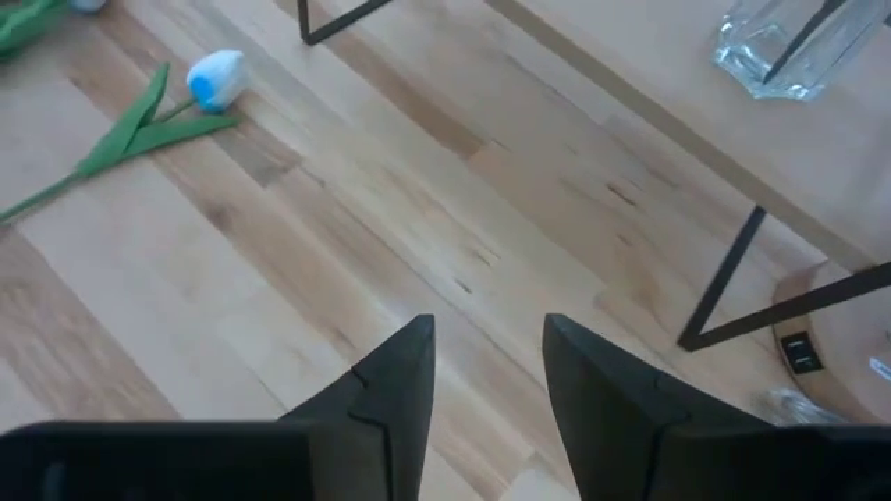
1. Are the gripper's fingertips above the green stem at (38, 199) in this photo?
no
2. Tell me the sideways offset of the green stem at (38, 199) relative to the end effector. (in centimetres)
28.7 centimetres to the left
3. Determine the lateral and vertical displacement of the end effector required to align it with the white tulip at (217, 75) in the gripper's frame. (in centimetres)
18.2 centimetres to the left, then 6.1 centimetres up
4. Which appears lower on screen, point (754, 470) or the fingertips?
point (754, 470)
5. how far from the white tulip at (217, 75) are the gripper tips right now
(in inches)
12.8 inches
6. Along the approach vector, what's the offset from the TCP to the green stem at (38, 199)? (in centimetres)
19.9 centimetres
